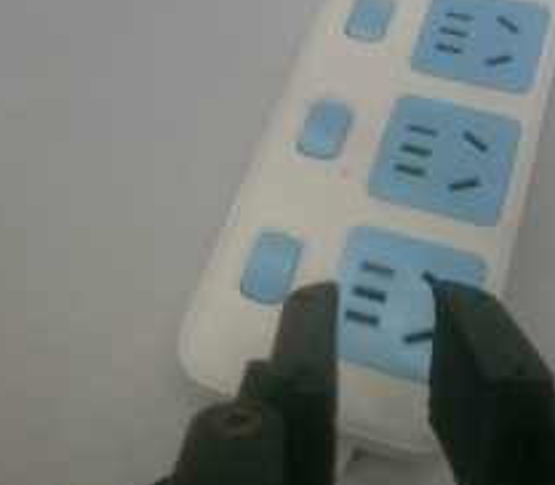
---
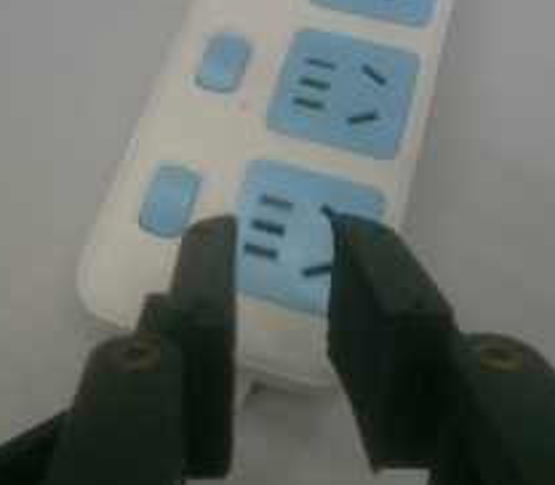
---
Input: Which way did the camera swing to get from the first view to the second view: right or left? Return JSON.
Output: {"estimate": "right"}
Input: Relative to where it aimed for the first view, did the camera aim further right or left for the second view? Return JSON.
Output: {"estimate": "right"}
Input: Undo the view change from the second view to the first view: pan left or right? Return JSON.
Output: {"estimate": "right"}
